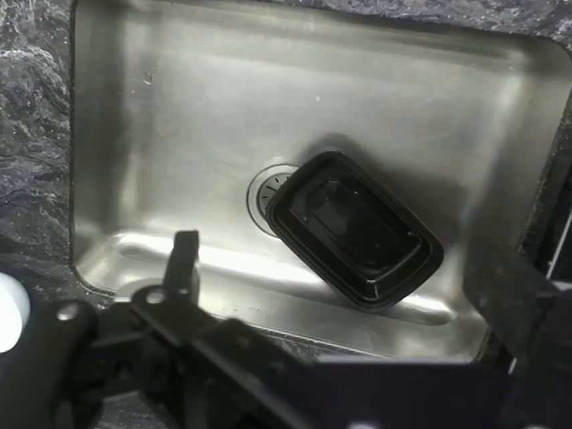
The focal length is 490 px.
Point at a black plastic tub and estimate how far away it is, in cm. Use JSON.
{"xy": [356, 231], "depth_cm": 70.3}
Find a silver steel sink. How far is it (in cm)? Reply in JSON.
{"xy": [219, 114], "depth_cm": 69.7}
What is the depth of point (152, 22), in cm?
67.1
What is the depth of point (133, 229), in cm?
78.7
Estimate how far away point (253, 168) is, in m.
0.715
